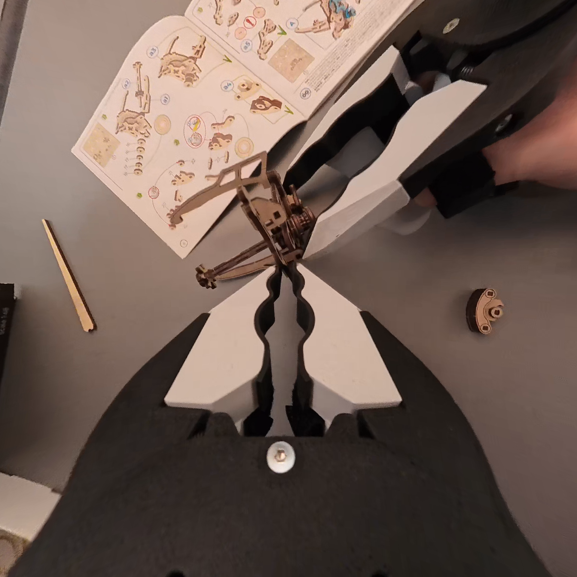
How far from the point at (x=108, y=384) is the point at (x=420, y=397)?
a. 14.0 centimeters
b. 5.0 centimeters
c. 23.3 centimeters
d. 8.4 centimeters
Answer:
c. 23.3 centimeters
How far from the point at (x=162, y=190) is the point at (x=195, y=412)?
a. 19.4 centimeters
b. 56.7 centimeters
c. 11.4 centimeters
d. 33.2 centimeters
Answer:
a. 19.4 centimeters
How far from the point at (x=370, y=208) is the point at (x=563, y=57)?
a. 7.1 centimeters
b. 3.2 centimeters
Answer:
a. 7.1 centimeters
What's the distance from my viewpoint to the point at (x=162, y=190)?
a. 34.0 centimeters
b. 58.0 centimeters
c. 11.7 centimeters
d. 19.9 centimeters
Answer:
d. 19.9 centimeters
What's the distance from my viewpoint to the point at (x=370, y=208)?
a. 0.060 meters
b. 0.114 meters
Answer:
b. 0.114 meters
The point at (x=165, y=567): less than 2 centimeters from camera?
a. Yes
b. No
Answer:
b. No
